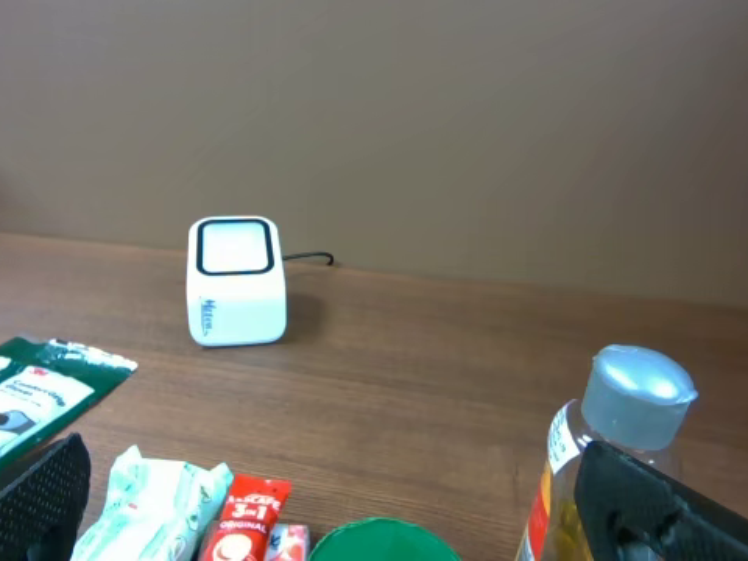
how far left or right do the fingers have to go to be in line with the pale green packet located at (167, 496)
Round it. left: 4 inches
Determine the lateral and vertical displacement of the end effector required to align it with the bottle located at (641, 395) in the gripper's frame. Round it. right: 4 inches, then down: 1 inch
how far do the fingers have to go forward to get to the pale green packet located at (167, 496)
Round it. around 5 inches
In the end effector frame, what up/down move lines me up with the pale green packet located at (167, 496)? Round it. down: 6 inches
